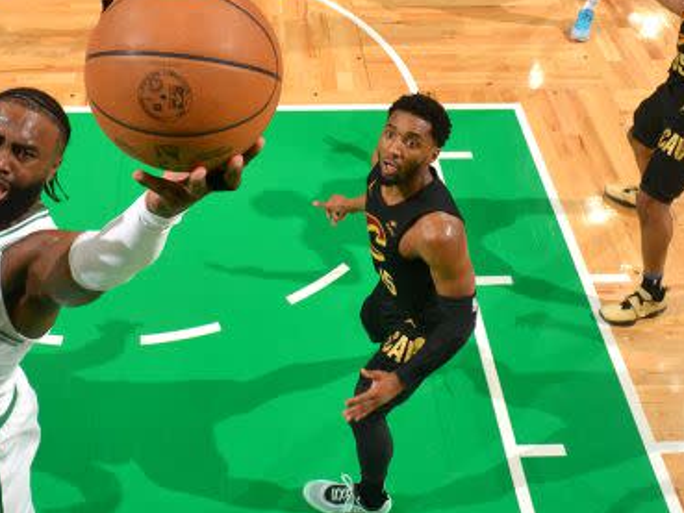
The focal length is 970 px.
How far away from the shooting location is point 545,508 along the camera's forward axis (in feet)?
14.2

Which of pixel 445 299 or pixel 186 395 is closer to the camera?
pixel 445 299

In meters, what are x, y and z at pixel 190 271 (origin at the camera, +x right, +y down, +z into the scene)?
(-0.83, 0.08, 5.21)

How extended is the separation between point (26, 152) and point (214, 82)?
0.57 m

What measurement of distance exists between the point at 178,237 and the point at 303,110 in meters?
1.45

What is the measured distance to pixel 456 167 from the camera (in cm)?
606

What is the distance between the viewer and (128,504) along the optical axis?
4.09 metres

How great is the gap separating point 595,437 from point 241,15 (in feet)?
8.90

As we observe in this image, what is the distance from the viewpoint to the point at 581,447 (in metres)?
4.61

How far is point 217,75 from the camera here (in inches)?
109

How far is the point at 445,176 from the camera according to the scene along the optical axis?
597 cm

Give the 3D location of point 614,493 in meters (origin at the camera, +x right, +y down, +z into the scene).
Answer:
(1.12, 1.00, 4.46)

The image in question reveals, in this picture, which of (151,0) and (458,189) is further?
(458,189)

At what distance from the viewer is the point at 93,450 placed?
4.27 meters

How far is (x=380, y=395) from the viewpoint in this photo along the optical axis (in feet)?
11.7

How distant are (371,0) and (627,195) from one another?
268cm

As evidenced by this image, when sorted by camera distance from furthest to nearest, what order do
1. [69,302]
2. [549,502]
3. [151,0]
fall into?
[549,502] → [151,0] → [69,302]

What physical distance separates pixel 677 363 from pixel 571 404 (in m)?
0.66

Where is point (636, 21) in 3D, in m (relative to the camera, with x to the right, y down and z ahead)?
(2.13, -1.76, 7.66)

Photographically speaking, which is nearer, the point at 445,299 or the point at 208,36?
the point at 208,36

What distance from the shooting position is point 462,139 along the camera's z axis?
20.6 feet

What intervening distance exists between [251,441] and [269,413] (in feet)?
0.60

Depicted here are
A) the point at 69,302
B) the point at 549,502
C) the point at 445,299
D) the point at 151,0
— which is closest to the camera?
the point at 69,302
